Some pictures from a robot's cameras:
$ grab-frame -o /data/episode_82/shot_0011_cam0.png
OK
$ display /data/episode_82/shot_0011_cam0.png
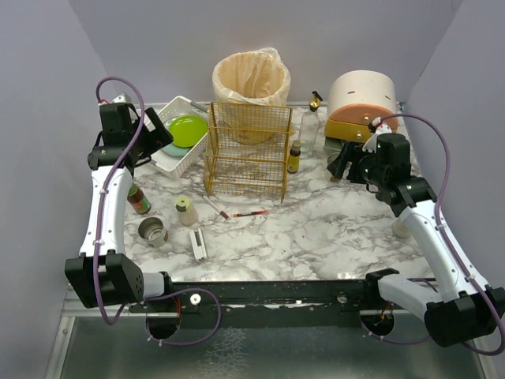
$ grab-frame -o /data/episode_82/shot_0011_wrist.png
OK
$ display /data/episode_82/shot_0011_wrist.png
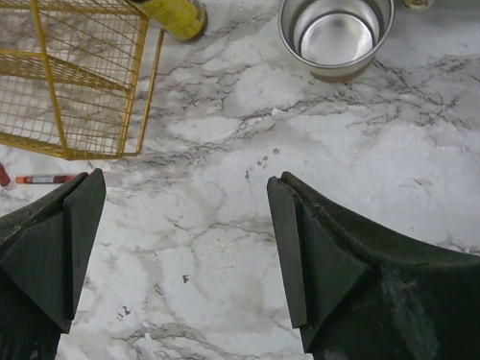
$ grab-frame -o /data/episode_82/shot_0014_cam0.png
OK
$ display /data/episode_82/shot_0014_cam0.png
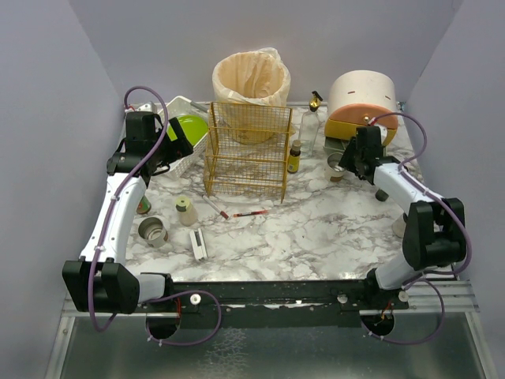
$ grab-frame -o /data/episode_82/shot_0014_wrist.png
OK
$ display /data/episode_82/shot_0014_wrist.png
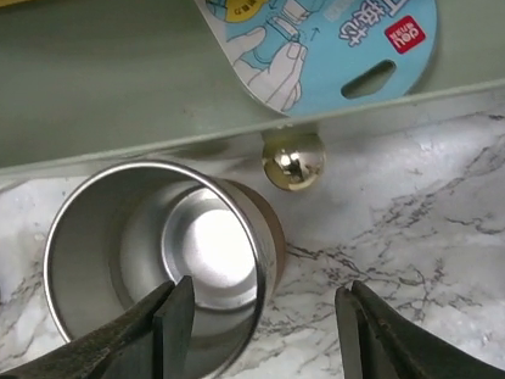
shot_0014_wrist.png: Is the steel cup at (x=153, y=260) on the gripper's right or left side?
Hmm, left.

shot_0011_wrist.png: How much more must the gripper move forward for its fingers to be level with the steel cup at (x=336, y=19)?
I'd say 217mm.

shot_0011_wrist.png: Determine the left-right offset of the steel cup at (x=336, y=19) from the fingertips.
My estimate is 130mm right.

